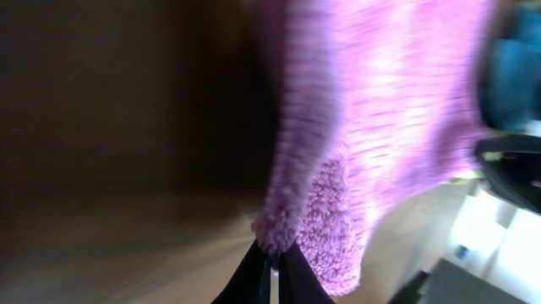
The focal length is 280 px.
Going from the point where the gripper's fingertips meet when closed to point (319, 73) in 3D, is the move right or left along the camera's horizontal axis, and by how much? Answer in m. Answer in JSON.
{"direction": "right", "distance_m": 0.018}

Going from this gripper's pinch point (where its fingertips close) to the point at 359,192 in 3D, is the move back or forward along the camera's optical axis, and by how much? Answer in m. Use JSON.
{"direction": "forward", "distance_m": 0.059}

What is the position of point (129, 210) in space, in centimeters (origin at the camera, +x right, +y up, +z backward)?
(-3.8, -1.6, -7.3)

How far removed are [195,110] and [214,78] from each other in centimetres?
1.1

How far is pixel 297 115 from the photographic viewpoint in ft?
0.33

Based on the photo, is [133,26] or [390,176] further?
[390,176]

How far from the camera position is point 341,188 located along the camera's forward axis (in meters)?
0.13

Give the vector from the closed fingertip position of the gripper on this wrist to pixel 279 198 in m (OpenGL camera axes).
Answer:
(0.003, 0.018, -0.002)

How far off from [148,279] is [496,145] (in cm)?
27.1

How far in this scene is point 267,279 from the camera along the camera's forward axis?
7.2 cm

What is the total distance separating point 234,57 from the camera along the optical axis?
0.08m

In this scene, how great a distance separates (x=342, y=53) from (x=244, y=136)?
0.06 m

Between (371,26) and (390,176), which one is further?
(390,176)

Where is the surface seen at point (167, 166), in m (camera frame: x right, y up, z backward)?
(-0.029, -0.004, -0.077)

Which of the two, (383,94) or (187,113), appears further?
(383,94)

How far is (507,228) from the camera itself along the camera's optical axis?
265.2cm

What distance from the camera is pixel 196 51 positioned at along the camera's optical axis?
0.238 ft

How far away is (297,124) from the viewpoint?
0.336 feet

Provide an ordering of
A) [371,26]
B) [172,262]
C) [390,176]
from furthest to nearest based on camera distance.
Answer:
[390,176] → [371,26] → [172,262]

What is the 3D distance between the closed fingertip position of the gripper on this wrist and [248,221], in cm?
1.8

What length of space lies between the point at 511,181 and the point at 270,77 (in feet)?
0.84

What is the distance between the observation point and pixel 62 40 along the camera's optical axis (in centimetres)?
5.3

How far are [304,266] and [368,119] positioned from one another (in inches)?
3.92

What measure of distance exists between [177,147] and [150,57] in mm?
24

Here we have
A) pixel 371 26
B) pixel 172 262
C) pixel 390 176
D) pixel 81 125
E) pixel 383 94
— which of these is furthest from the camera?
pixel 390 176

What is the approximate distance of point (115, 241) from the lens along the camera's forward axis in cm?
7.3

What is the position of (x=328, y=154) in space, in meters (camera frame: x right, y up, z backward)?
(0.024, -0.001, -0.120)
